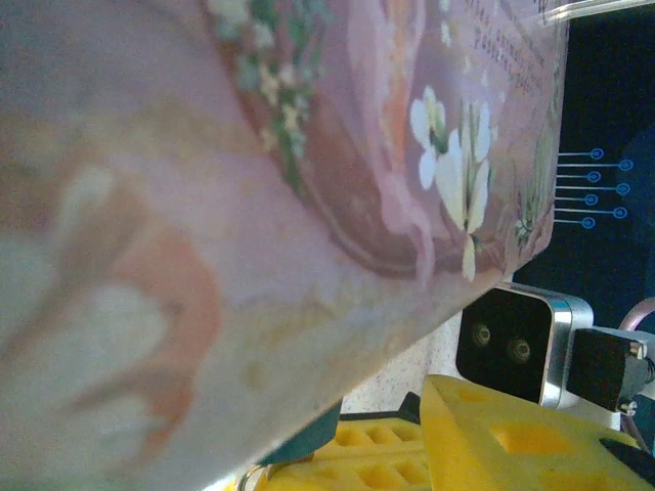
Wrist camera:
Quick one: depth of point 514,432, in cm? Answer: Roughly 7.0 cm.
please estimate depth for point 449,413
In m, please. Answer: Close to 0.071 m.
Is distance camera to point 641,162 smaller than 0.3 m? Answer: No.
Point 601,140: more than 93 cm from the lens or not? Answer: No.
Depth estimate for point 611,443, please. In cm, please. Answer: Roughly 6.0 cm.
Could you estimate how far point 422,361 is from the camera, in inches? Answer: 12.1 in from the camera.
